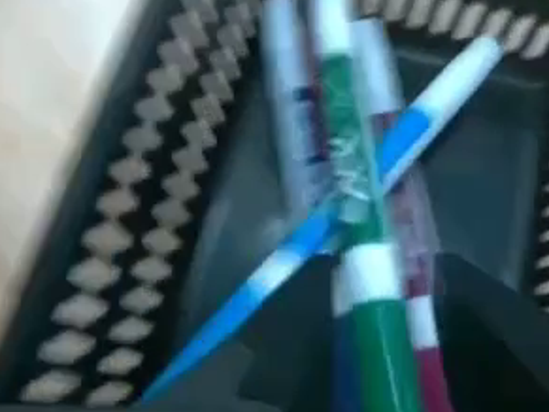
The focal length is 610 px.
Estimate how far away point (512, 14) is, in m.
0.163
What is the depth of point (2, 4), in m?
0.178
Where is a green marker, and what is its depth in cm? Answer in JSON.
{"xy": [391, 409], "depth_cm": 9.7}
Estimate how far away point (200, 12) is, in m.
0.138
